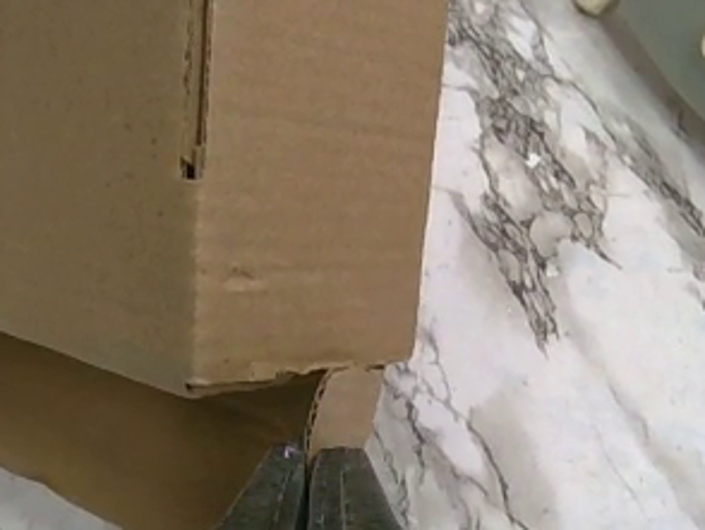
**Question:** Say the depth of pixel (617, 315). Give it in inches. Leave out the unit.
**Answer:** 14.4

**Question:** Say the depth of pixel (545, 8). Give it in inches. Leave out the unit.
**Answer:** 18.1

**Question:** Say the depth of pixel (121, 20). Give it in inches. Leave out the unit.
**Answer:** 5.9

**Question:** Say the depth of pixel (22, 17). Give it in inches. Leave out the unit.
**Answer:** 6.7

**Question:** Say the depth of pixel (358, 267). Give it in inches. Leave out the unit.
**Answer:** 6.4

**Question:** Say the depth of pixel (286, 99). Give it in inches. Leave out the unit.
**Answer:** 5.8

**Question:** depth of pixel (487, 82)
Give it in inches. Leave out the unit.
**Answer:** 16.5

